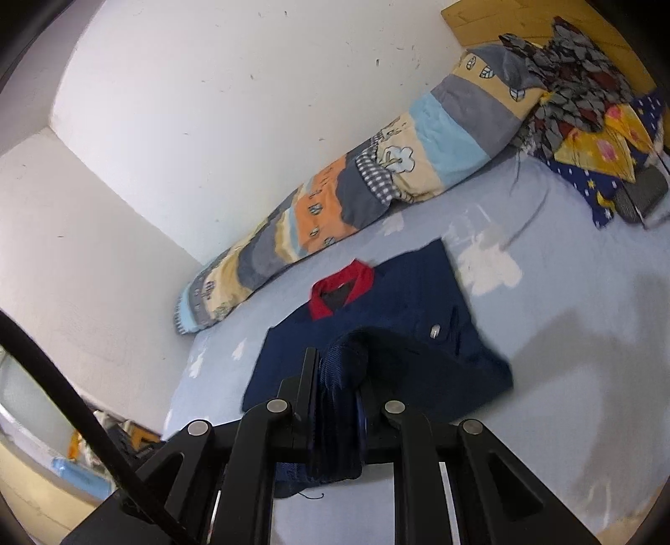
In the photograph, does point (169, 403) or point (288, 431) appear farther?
point (169, 403)

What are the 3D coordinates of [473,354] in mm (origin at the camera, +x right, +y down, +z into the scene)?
(176, 81, 277)

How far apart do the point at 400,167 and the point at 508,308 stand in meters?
0.429

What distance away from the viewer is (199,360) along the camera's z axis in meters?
0.986

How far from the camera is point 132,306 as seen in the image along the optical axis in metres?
1.038

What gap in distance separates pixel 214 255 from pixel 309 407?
1.618 meters

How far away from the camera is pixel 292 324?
0.616 metres

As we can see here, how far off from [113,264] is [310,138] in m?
1.203

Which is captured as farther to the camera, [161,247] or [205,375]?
[161,247]

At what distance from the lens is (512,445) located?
185 millimetres

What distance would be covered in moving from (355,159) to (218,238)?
106.9cm

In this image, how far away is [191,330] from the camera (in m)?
1.145

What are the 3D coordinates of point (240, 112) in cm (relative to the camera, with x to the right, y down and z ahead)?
(-41.0, -79.2, 91.2)

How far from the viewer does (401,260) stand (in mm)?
482

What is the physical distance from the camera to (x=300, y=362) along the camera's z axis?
1.665 feet

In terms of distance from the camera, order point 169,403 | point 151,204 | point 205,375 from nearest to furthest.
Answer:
point 205,375
point 169,403
point 151,204

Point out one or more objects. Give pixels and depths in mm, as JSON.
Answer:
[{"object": "patchwork bolster", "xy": [335, 201], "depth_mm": 690}]

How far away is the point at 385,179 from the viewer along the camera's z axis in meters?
0.568
